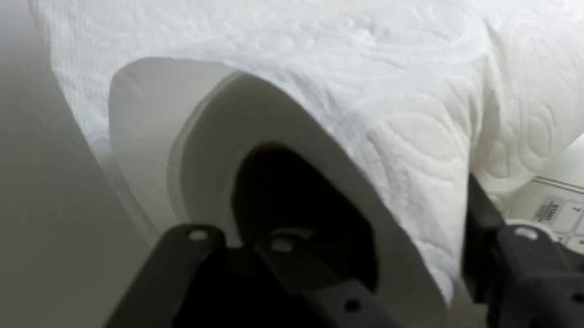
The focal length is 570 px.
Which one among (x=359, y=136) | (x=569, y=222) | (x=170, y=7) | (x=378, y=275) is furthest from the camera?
(x=569, y=222)

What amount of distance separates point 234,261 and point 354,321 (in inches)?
1.53

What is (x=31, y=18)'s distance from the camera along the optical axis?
20.1 cm

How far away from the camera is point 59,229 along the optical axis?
0.213 m

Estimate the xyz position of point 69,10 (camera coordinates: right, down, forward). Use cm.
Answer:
(-8.1, -5.6, 20.8)

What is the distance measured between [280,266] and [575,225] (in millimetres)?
212

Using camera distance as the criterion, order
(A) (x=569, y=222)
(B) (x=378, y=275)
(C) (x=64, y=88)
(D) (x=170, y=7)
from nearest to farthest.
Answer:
(B) (x=378, y=275) < (C) (x=64, y=88) < (D) (x=170, y=7) < (A) (x=569, y=222)

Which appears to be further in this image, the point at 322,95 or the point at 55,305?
the point at 55,305

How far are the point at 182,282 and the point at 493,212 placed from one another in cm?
7.8

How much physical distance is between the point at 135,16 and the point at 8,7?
4.6 centimetres

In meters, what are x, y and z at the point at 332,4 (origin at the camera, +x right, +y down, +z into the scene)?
(0.022, -0.085, 0.297)

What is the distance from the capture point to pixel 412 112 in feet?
0.433

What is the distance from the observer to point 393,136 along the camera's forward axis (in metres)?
0.126

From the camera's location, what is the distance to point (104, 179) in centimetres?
22.3

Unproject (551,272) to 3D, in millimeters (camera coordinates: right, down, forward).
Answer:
(48, 20, 105)

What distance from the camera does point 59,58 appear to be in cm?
20.3

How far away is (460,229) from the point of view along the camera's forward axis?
5.24 inches

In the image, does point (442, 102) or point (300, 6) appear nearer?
point (442, 102)

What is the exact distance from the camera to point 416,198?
125mm

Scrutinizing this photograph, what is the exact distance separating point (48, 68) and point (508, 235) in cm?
16.6

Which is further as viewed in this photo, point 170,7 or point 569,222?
point 569,222

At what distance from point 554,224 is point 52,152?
0.757 ft

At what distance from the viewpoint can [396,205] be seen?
0.123 m
